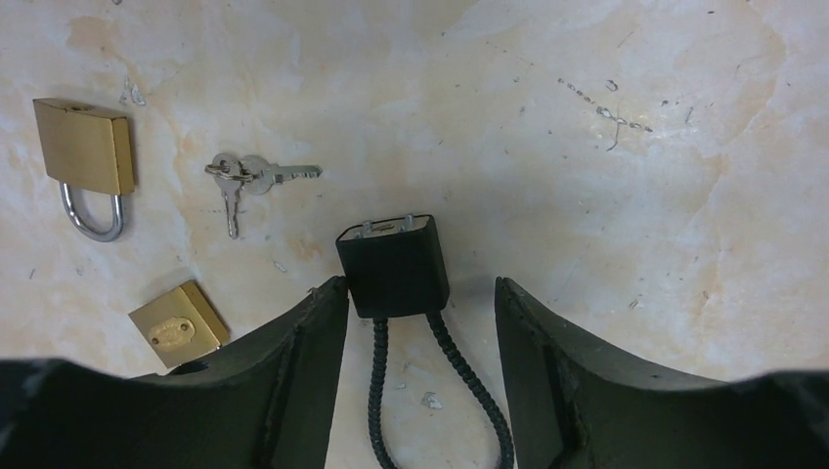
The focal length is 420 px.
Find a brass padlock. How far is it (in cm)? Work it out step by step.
Pixel: (81, 129)
Opposite edges: (78, 103), (104, 241)
Apparent size = √((104 − 78)² + (241 − 103)²) = 140 px
Actual size ≈ 5.8 cm
Distance = focal length × actual size ÷ apparent size = 420 × 5.8 ÷ 140 = 17.4 cm
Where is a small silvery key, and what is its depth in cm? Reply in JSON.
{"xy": [248, 175], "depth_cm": 16.1}
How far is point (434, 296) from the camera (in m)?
0.143
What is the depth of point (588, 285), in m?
0.148
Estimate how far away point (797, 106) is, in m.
0.118
